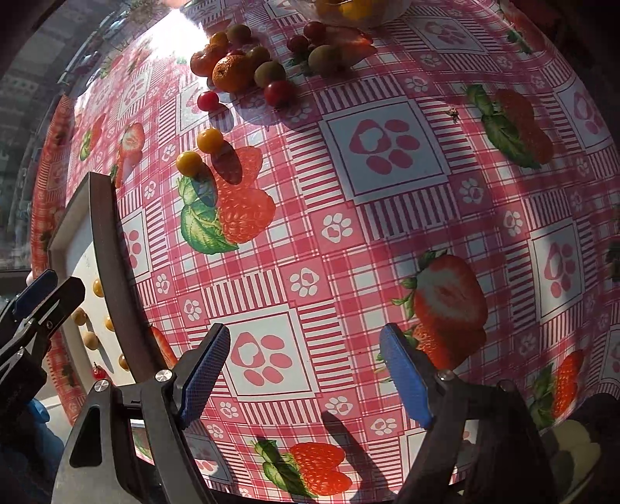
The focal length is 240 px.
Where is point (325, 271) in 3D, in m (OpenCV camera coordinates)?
(0.013, 0.004, 0.151)

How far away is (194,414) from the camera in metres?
0.064

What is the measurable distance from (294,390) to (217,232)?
0.131 metres

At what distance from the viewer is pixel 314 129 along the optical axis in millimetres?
151

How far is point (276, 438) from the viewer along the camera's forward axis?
0.163m

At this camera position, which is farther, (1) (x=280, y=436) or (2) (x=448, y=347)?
(1) (x=280, y=436)

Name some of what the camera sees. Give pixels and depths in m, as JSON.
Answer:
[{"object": "orange", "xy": [232, 71], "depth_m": 0.137}, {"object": "tray", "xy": [103, 216], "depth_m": 0.189}]

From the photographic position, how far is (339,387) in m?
0.150

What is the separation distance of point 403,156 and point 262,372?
183mm

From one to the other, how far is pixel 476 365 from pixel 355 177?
15.8 centimetres

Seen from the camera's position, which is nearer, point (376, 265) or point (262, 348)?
point (376, 265)

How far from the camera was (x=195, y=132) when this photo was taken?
177mm

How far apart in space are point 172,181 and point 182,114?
0.077m

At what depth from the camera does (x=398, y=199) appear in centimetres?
13.9

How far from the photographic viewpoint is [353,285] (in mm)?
147

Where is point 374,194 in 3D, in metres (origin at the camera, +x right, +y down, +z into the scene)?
(0.044, -0.045, 0.143)

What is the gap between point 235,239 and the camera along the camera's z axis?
0.548 feet
